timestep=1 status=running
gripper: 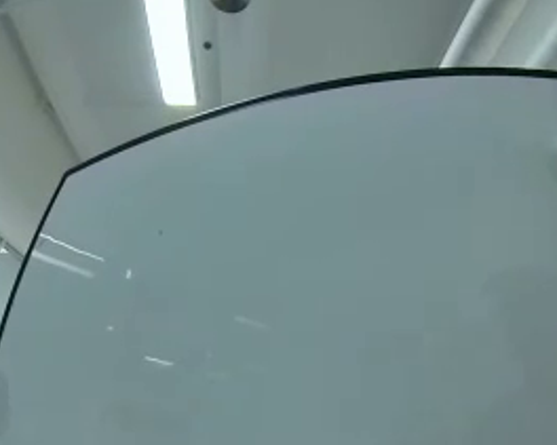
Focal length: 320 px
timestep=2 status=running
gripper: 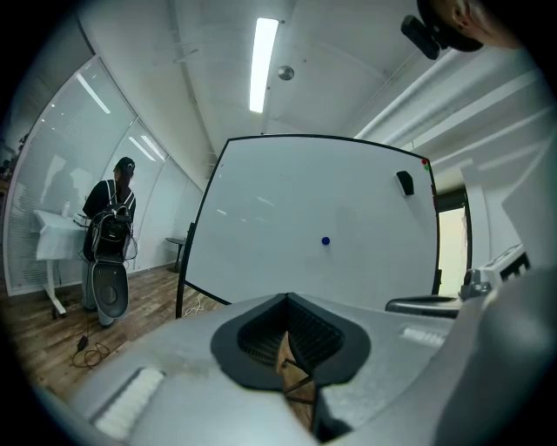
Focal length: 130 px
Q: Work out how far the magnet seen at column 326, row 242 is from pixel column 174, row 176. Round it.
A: 328 cm
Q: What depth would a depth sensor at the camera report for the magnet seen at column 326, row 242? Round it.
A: 48 cm
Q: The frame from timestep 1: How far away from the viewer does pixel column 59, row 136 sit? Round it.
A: 277 cm
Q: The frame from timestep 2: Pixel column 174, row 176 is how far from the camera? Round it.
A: 230 cm
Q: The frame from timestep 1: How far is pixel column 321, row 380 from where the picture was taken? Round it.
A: 25 cm
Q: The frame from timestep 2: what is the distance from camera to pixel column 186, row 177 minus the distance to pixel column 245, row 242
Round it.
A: 215 cm
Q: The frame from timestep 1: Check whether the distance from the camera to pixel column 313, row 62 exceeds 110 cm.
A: yes
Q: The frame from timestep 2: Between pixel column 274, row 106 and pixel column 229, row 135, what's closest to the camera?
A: pixel column 274, row 106
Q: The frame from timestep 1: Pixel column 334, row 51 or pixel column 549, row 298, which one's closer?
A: pixel column 549, row 298
